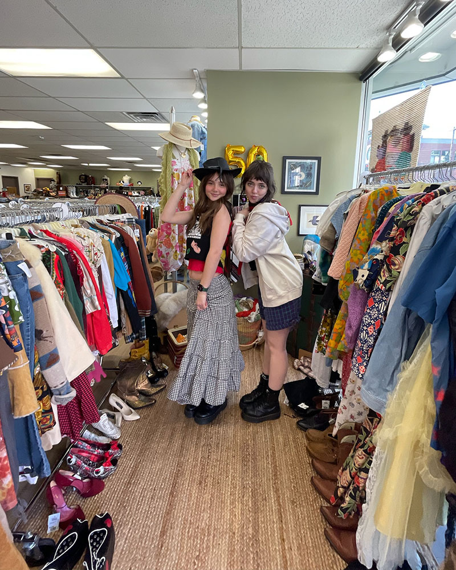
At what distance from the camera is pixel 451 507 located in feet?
2.94

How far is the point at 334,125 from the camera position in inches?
117

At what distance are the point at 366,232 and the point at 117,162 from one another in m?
9.70

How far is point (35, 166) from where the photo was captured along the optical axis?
37.7 feet

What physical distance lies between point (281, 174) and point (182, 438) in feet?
7.90

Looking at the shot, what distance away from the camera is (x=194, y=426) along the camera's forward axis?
1.96 m

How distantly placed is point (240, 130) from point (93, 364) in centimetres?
245

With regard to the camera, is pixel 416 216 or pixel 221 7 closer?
pixel 416 216

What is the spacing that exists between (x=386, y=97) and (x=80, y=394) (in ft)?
10.9

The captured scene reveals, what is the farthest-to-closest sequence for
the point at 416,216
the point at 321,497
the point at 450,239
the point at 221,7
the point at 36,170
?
the point at 36,170
the point at 221,7
the point at 321,497
the point at 416,216
the point at 450,239

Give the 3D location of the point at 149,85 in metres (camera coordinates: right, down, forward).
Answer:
(-0.78, -1.98, 3.18)

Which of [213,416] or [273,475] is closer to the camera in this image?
[273,475]

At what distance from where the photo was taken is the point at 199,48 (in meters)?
2.35

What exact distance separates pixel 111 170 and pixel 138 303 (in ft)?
38.6

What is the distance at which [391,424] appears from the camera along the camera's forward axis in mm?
980

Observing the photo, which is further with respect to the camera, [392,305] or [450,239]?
[392,305]

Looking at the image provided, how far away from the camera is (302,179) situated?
10.0 feet

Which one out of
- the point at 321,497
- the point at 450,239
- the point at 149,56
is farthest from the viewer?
the point at 149,56

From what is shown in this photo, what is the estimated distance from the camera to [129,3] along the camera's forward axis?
70.7 inches

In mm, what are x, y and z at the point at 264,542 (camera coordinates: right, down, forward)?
(150, 1053, 1309)

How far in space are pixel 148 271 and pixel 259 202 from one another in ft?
2.86

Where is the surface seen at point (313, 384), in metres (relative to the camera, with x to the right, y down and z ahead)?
(0.59, 0.68, 2.20)

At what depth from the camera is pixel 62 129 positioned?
5.23 m
